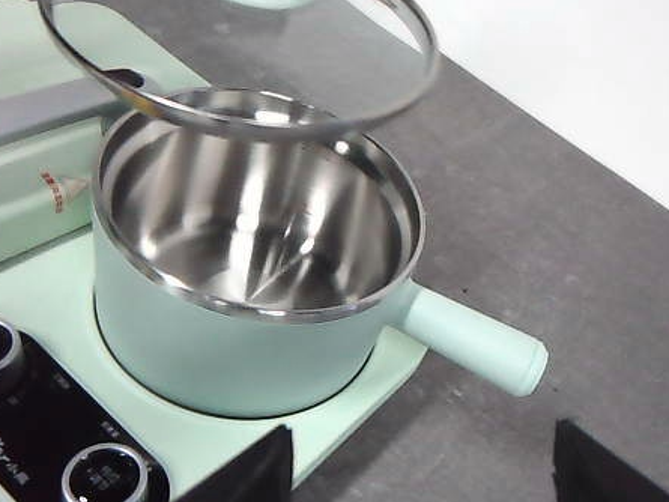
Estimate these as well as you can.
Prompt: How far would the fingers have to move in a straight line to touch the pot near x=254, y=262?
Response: 27 centimeters.

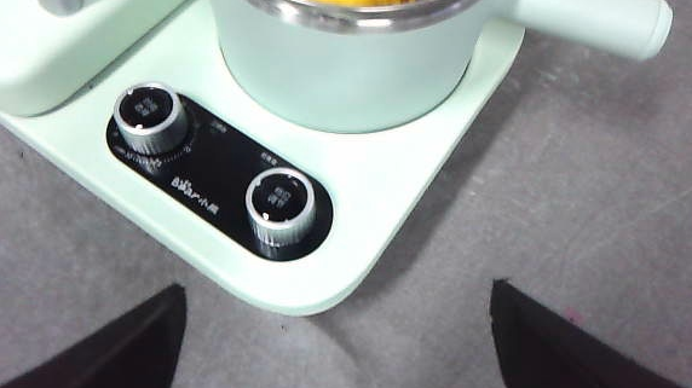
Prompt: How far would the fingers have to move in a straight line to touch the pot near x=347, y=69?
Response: 15 centimeters.

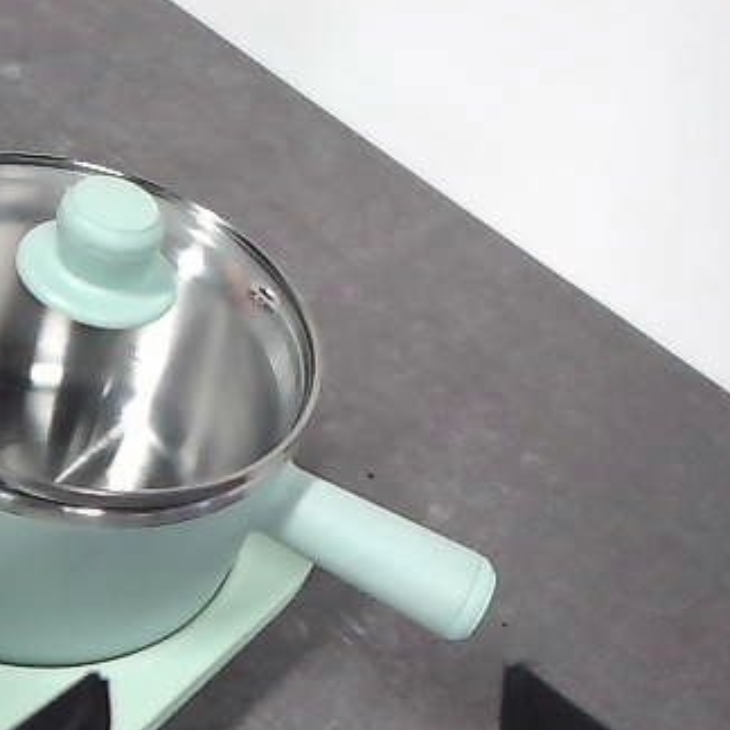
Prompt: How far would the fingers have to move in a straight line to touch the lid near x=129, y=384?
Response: 25 centimeters.

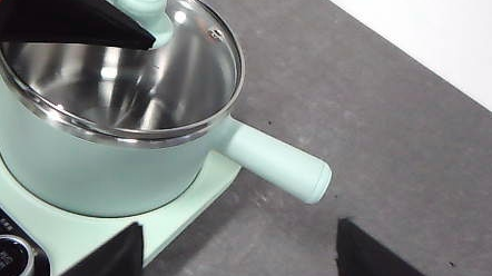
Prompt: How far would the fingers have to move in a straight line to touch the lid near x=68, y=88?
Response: 28 centimeters.

